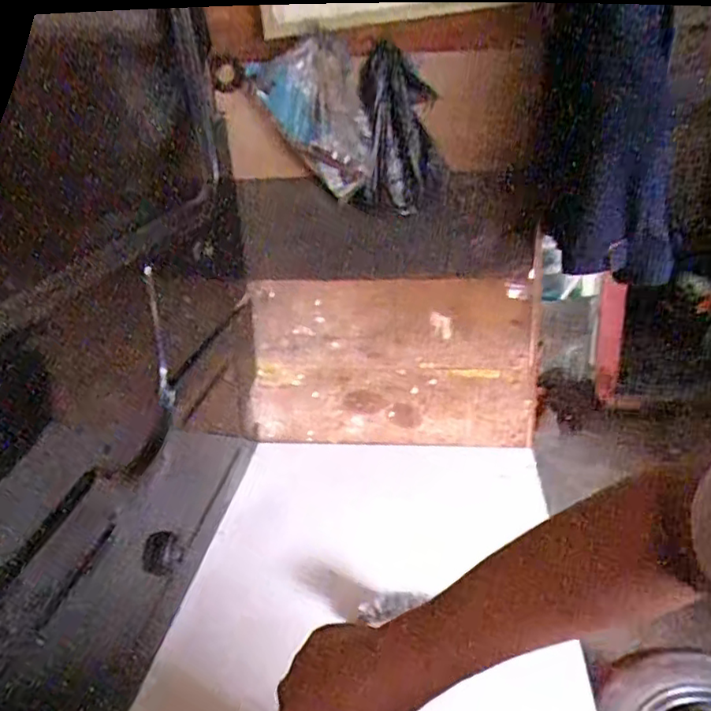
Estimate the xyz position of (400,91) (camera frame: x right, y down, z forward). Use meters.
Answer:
(0.069, -0.410, 0.971)

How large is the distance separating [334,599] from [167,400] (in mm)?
377

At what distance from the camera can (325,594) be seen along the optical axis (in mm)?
918

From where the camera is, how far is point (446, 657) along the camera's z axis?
1.339 ft

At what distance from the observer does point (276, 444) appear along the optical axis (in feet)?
4.18

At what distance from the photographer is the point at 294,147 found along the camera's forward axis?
103.2 cm

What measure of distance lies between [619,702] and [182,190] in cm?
116.3

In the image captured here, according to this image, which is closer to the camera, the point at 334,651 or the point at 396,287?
the point at 334,651

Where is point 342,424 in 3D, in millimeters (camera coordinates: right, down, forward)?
(-26, 139, 1262)

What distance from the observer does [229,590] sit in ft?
3.67

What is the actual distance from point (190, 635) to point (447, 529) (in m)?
0.54

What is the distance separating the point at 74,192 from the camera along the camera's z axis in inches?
42.19

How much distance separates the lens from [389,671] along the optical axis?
0.41 meters

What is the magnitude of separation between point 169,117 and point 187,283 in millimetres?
291

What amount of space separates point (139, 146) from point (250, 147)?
0.18m

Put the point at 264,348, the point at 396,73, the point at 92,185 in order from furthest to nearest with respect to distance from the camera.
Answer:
the point at 264,348
the point at 92,185
the point at 396,73

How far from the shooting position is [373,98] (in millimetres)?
987

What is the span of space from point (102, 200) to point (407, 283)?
1.814 feet

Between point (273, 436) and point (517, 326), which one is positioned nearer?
point (517, 326)

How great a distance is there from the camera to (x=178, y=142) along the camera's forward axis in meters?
1.06

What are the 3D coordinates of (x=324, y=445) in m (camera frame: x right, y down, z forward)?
(-0.064, 0.184, 1.279)

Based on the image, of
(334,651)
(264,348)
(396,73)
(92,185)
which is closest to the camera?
(334,651)

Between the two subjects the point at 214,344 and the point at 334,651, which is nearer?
the point at 334,651
